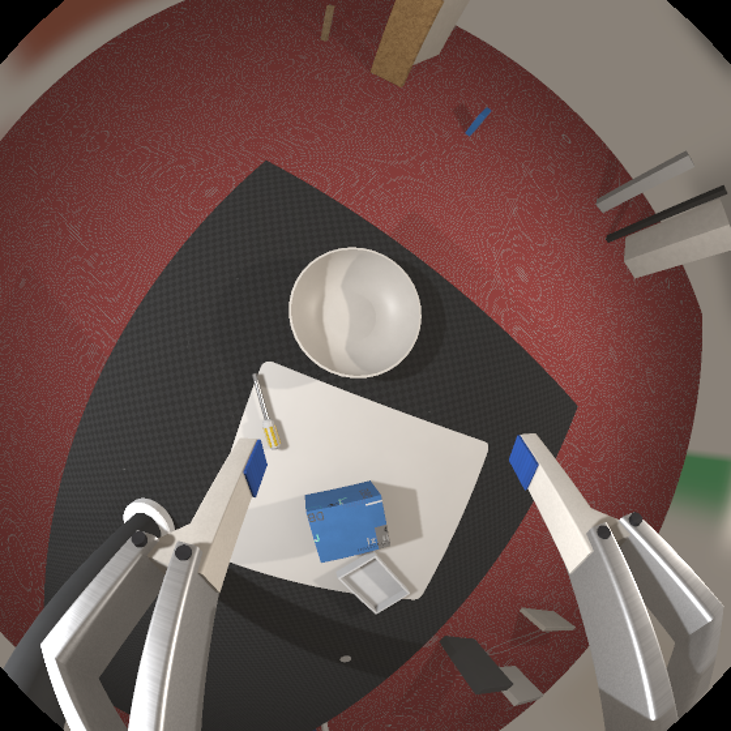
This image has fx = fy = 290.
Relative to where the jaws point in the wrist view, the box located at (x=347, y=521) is 261 mm down.
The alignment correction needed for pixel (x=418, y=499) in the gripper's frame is 76 mm to the right and 308 mm down.
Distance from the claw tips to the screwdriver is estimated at 314 mm.
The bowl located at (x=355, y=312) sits 345 mm from the gripper's fingertips.
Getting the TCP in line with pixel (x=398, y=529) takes 45 mm to the right and 350 mm down.
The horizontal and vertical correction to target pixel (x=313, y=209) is 91 mm to the left and 119 mm up.
